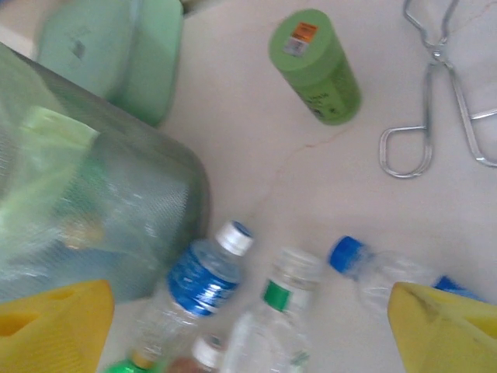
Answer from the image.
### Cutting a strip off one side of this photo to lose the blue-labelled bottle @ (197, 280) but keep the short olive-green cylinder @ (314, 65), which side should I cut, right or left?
left

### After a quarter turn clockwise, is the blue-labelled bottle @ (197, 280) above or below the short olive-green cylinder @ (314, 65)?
above

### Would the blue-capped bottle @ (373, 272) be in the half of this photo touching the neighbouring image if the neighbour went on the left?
no

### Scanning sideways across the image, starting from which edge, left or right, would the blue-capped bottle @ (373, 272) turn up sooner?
right

